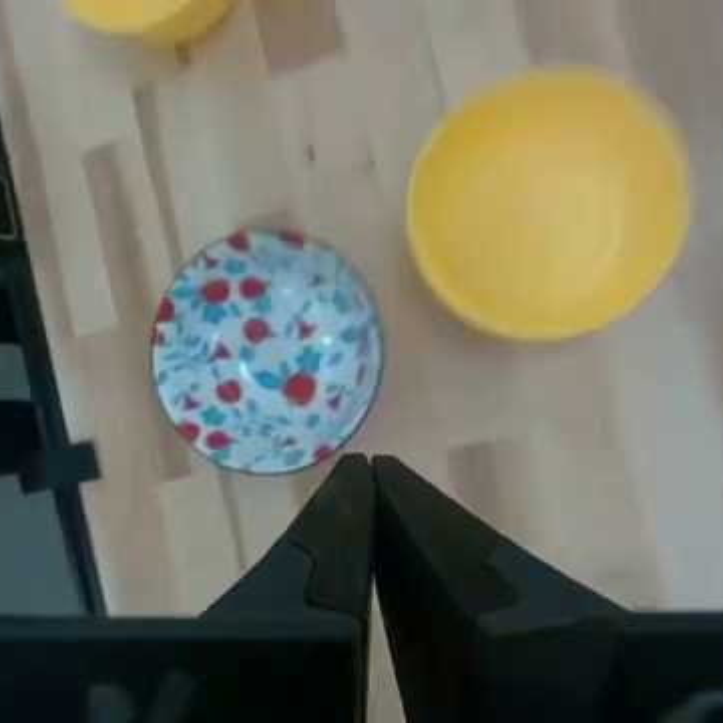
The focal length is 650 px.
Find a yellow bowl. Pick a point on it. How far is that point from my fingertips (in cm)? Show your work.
Where the fingertips would meet: at (369, 477), depth ≈ 10.9 cm
Yellow bowl: at (551, 187), depth ≈ 32.7 cm
Ahead = object depth − fingertip depth = 32.7 − 10.9 = 21.8 cm
Right of the fingertips ≈ 11.3 cm
Down from the fingertips ≈ -10.8 cm
Total distance = √(ahead² + right² + down²) = √(21.8² + 11.3² + (-10.8)²) = 26.8 cm
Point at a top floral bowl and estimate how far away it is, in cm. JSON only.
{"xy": [270, 338], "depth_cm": 36.6}
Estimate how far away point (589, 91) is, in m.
0.286
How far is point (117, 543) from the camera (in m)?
0.412
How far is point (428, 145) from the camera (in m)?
0.302
